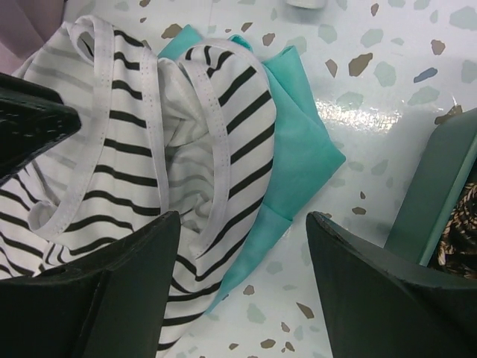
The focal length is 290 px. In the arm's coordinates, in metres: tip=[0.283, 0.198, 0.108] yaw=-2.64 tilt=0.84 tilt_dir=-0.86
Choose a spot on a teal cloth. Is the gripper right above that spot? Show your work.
Teal cloth: pixel (307, 158)
Where the gripper would land: (260, 205)
Gap right in the image ≈ 0.031 m
Gap up in the image ≈ 0.032 m
Image right, in the arm's axes = (cos(yaw), sin(yaw)) = (cos(-2.64), sin(-2.64)) = (-0.877, -0.481)
Image up, in the arm's axes = (-sin(yaw), cos(yaw)) = (0.481, -0.877)
Move = gap right × image right + gap up × image up = 0.031 × (-0.877, -0.481) + 0.032 × (0.481, -0.877) = (-0.012, -0.043) m
Target = tip + move = (0.283, 0.198) + (-0.012, -0.043) = (0.271, 0.155) m
Distance to move = √((-0.012)² + (-0.043)²) = 0.045 m
Lined up (within 0.02 m)? 0.045 ≥ 0.02, so no
